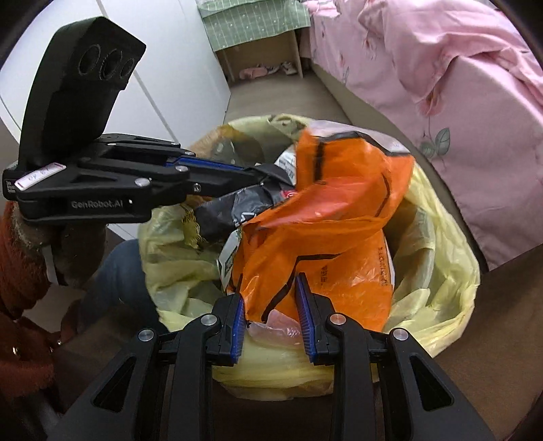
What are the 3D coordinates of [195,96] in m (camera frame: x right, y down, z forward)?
(-0.346, -0.597, 0.769)

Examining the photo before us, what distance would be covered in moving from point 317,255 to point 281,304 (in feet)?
0.101

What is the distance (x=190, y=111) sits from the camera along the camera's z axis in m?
0.726

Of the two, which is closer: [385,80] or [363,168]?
[363,168]

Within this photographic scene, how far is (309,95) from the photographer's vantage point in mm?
1102

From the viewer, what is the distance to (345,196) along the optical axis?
8.9cm

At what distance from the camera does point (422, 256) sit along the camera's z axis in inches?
4.19

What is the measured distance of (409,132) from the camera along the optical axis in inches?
15.43

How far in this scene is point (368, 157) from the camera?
3.33 inches

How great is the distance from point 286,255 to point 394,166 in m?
0.069

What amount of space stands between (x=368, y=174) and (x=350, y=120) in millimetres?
1006

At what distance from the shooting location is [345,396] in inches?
1.62

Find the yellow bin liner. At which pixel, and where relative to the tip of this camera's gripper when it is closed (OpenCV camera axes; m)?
(447, 265), offset (0.111, -0.013, -0.032)

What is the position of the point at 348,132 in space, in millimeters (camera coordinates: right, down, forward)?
(38, -48, 92)

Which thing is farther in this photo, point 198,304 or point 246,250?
point 198,304

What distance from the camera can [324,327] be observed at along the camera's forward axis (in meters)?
0.074

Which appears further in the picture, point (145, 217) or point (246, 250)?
point (246, 250)

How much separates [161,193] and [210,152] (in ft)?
0.345
